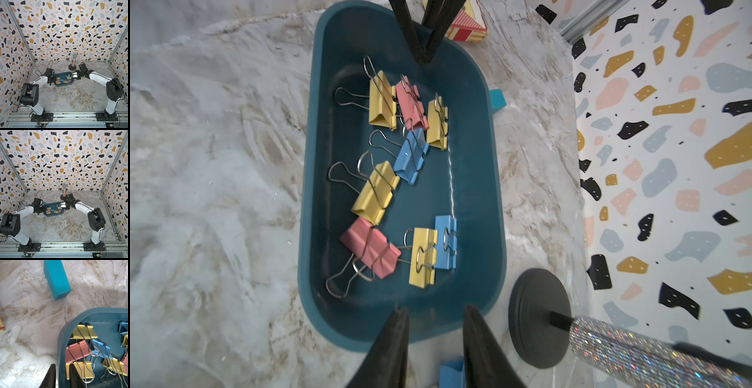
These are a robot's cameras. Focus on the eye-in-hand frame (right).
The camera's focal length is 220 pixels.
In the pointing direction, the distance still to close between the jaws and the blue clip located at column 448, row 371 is two inches.
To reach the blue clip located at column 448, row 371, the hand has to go right.
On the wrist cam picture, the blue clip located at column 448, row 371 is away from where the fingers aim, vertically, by six inches down.
